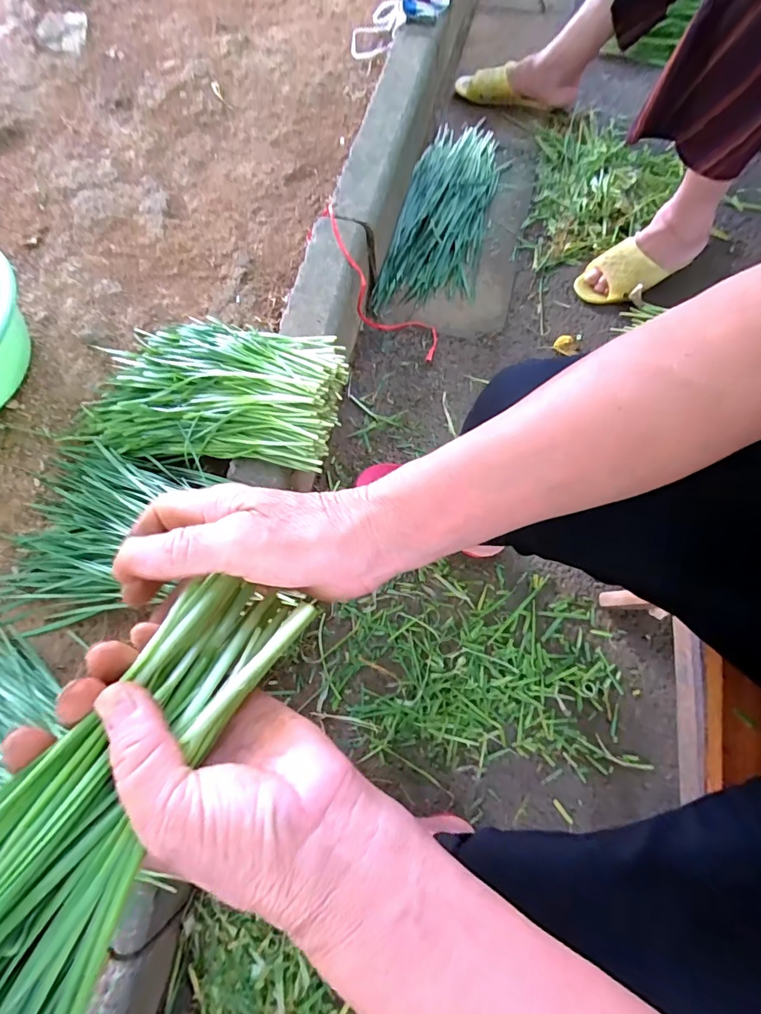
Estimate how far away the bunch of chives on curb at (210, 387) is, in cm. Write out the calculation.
Endpoints: (84, 406), (333, 428)
True size ≈ 36.1 cm
Apparent size = sqrt((333 - 84)^2 + (428 - 406)^2) = 250 px
Focal length ≈ 460 px
Depth = focal length * true size / apparent size = 460 * 36.1 / 250 = 66.4 cm
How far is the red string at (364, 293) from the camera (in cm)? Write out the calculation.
Endpoints: (322, 216), (435, 352)
True size ≈ 31.2 cm
Apparent size = sqrt((435 - 322)^2 + (352 - 216)^2) = 177 px
Depth = focal length * true size / apparent size = 460 * 31.2 / 177 = 81.1 cm
